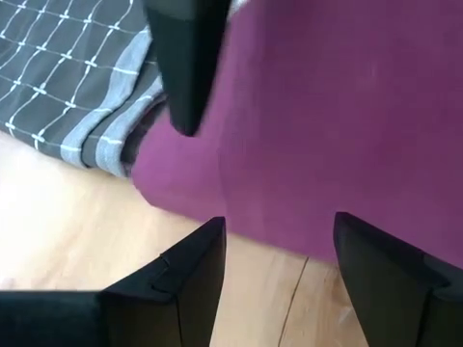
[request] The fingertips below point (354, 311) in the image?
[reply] No.
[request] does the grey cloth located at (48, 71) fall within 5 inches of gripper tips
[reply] No.
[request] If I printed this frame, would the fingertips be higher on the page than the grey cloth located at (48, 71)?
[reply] No.
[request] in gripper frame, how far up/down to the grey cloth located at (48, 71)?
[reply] 2.0 inches up.
